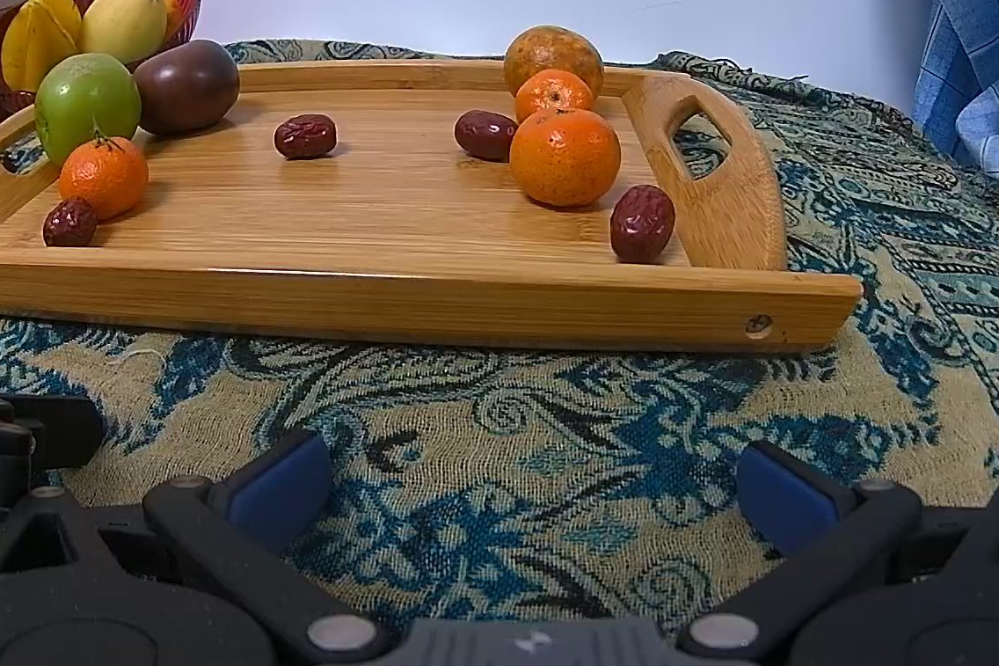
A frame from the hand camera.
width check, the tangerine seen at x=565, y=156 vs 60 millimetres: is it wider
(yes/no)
No
